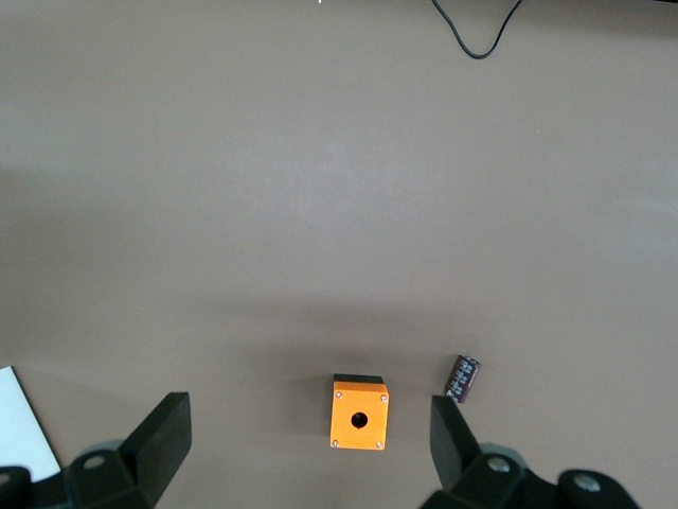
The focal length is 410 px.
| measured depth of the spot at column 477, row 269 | 58.7 centimeters |
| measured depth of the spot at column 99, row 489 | 9.7 centimeters |
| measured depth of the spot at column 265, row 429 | 59.3 centimeters |
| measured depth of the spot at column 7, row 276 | 56.9 centimeters |
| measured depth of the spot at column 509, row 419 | 60.2 centimeters |
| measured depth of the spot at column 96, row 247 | 57.0 centimeters |
